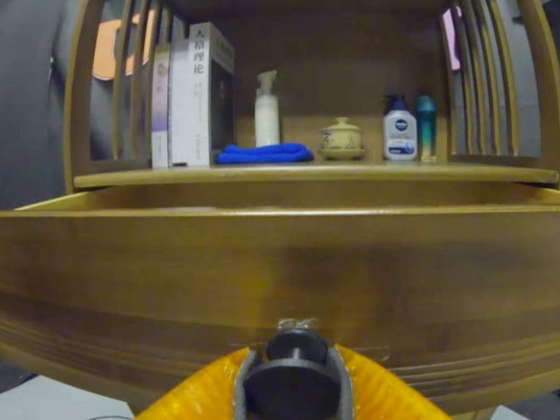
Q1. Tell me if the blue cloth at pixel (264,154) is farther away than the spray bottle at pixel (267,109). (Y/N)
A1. N

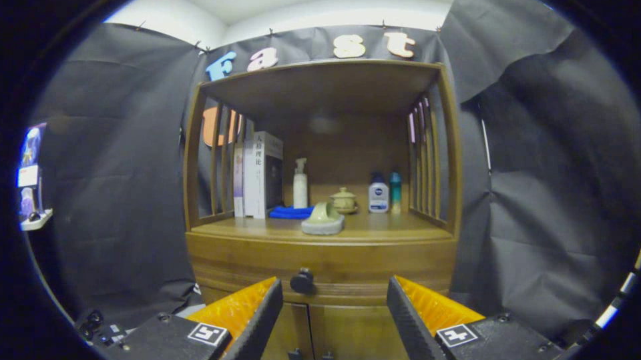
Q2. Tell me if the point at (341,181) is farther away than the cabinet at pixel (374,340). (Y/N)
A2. Y

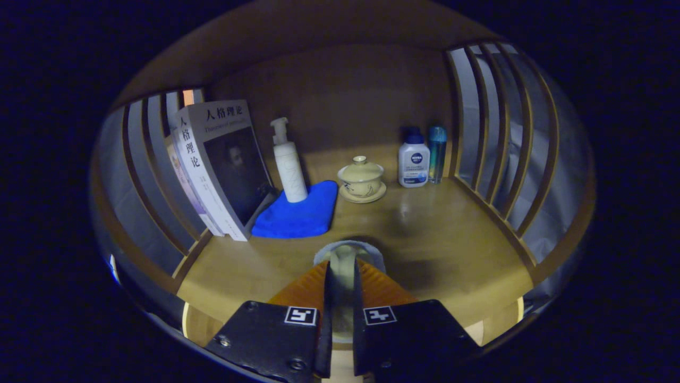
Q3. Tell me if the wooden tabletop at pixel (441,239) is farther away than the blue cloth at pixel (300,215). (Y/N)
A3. N

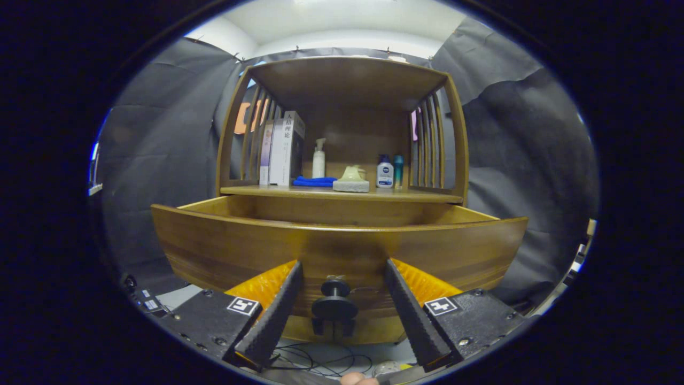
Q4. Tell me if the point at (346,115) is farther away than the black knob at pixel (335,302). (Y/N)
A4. Y

